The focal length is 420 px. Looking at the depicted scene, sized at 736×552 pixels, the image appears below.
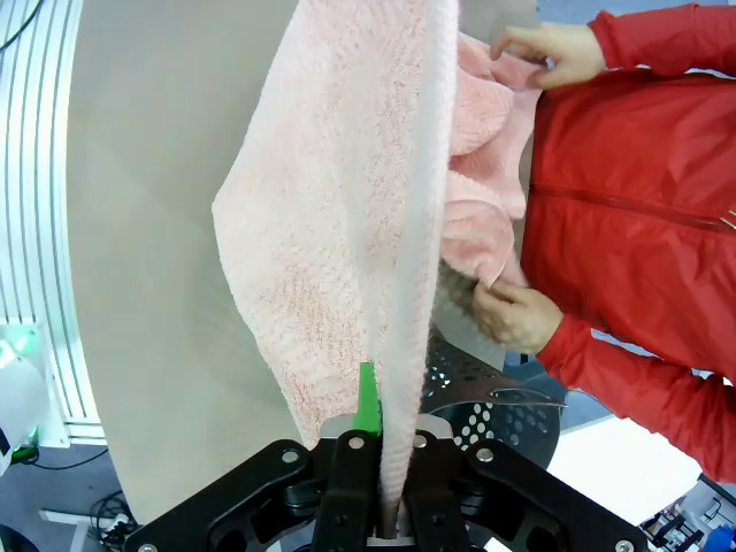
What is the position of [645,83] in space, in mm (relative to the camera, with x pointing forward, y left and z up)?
(404, -354, 257)

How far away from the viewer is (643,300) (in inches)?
16.10

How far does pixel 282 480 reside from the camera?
0.088 m

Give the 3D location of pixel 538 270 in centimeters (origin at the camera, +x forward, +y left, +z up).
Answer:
(57.5, -24.8, 2.0)

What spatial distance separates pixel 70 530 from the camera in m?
1.310

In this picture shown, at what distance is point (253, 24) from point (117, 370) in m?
0.449

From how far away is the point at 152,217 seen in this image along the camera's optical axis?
422 millimetres

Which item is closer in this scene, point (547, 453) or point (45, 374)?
point (547, 453)

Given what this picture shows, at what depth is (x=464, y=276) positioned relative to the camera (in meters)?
0.557

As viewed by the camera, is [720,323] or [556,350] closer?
[720,323]

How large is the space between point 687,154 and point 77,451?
6.628ft

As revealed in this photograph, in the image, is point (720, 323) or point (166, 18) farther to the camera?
point (166, 18)

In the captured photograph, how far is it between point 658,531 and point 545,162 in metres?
4.145

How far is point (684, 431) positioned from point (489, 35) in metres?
0.575

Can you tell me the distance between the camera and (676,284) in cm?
35.6

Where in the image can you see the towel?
(346,207)

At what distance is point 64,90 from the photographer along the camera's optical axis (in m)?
0.450

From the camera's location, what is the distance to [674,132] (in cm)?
33.8
